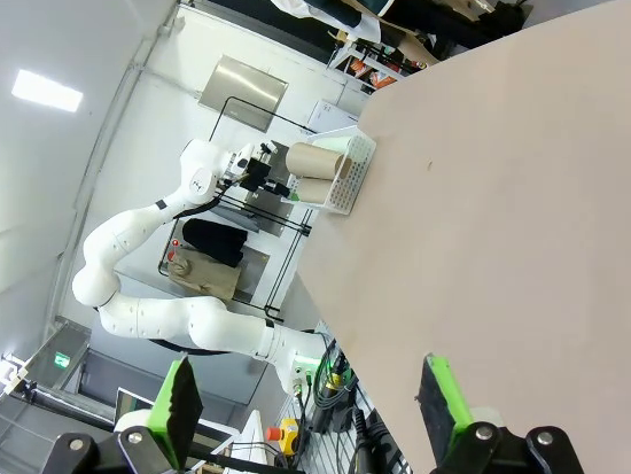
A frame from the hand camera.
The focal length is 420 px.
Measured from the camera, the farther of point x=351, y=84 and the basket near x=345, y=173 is point x=351, y=84.
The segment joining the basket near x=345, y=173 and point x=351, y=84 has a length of 365 cm.
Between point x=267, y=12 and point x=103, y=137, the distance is 218 cm.
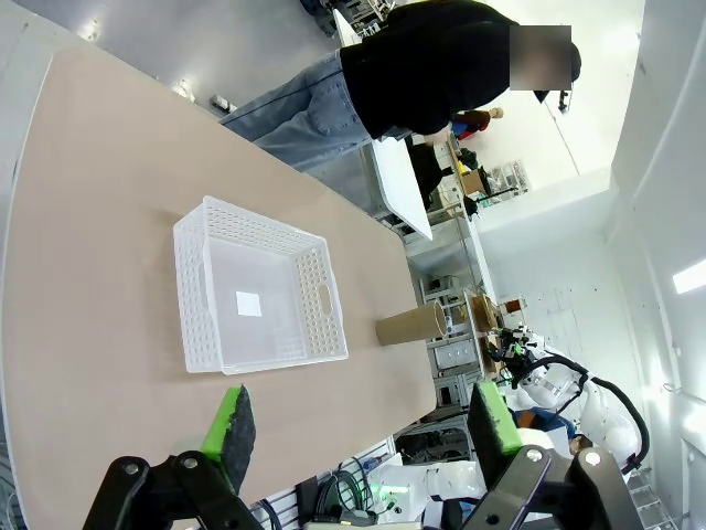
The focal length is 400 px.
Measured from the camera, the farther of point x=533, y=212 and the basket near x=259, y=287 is point x=533, y=212.
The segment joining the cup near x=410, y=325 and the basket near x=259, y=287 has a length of 44 cm.
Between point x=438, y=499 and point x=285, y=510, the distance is 49 cm.
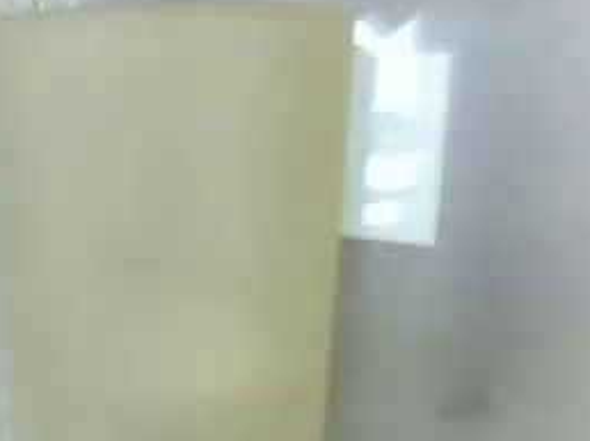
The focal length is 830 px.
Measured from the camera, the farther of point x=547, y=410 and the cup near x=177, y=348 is point x=547, y=410.
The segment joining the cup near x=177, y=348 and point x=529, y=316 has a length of 11 cm.
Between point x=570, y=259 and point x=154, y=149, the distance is 13 cm.
